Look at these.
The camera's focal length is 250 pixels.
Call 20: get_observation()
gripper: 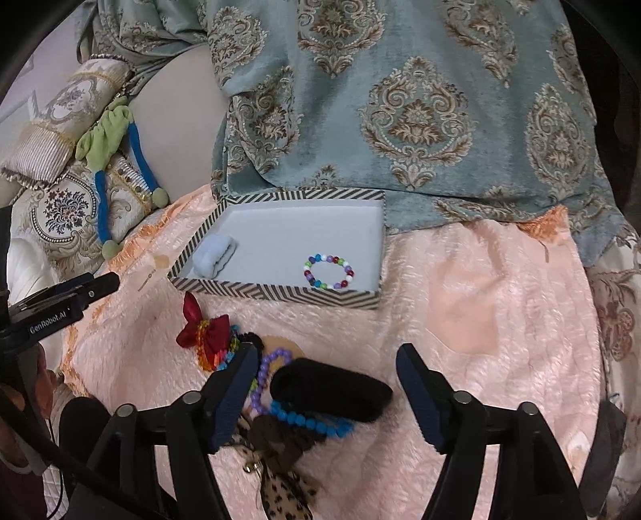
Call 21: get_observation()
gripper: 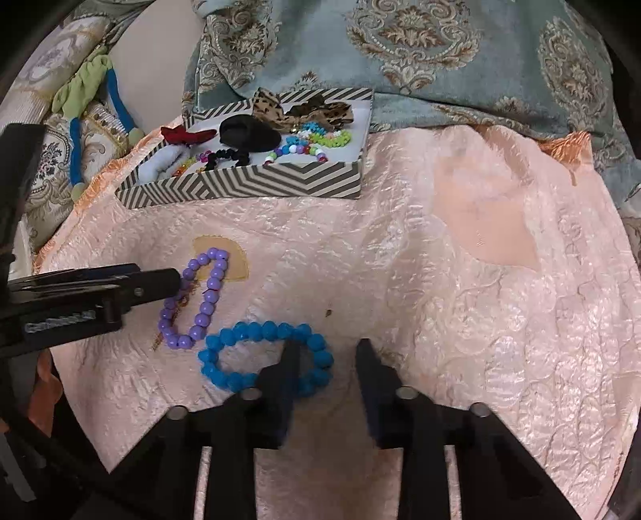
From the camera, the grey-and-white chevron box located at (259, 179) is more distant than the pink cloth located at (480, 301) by 7.9 cm.
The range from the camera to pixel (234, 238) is 19.2 cm.
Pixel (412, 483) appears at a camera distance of 3.7 cm.
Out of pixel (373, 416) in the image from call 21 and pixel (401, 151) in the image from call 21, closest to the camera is pixel (373, 416) in the image from call 21.
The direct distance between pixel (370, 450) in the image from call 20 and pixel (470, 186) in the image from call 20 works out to 43.4 cm.
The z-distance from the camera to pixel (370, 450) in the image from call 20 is 16.5 cm.
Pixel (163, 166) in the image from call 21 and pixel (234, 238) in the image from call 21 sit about 19.5 cm from each other.
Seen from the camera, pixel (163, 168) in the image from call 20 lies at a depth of 70.7 cm.
